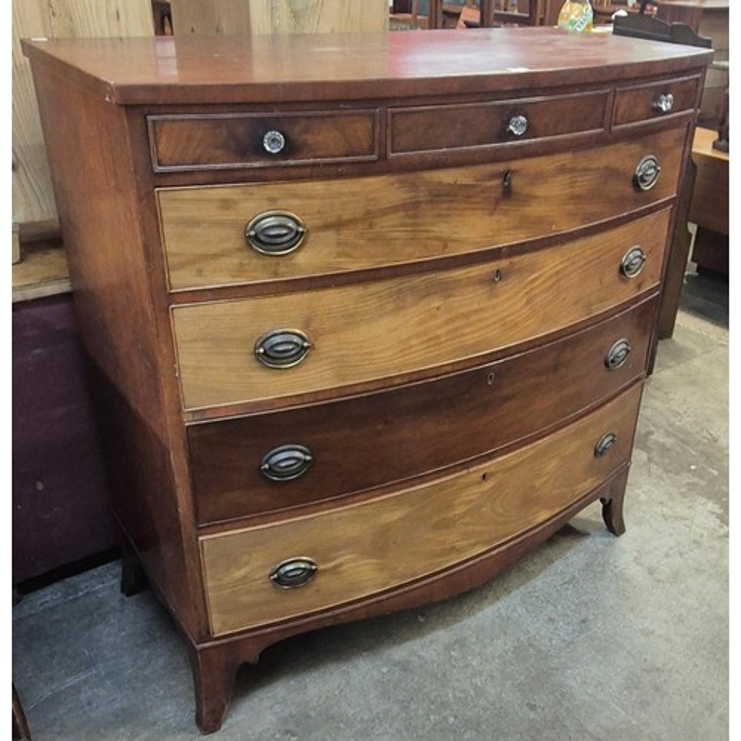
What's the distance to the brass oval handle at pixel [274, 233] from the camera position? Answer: 194.6 cm
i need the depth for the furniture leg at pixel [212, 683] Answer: 230.9 cm
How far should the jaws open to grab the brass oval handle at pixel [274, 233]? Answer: 9.8 cm
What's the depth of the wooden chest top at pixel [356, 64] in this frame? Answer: 205.2 cm
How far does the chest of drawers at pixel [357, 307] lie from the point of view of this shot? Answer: 207.6 cm
